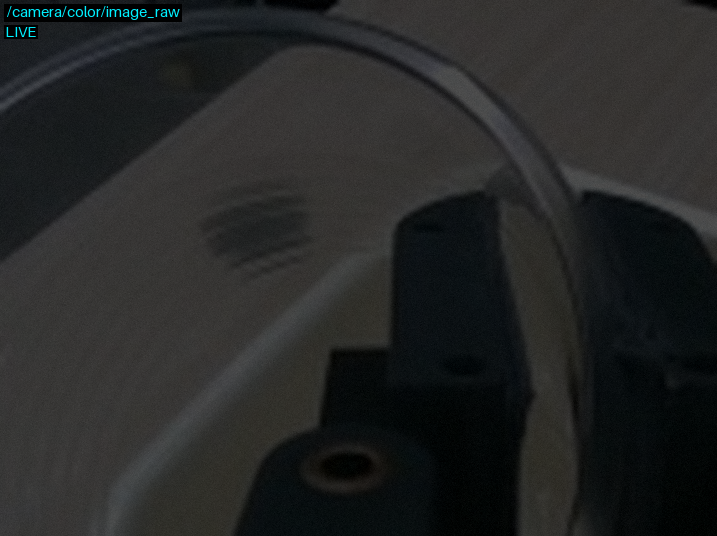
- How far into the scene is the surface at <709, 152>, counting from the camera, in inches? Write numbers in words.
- Twenty inches.
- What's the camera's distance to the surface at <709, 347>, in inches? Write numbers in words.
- Three inches.
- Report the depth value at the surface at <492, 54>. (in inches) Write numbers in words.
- Twenty-three inches.
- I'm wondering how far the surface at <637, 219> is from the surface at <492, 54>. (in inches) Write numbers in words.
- Nineteen inches.
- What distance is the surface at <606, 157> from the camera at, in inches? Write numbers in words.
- Twenty inches.
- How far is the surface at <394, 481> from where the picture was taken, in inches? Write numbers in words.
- Three inches.
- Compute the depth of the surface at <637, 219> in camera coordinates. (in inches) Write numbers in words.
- Four inches.
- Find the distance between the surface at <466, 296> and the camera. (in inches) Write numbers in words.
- Four inches.
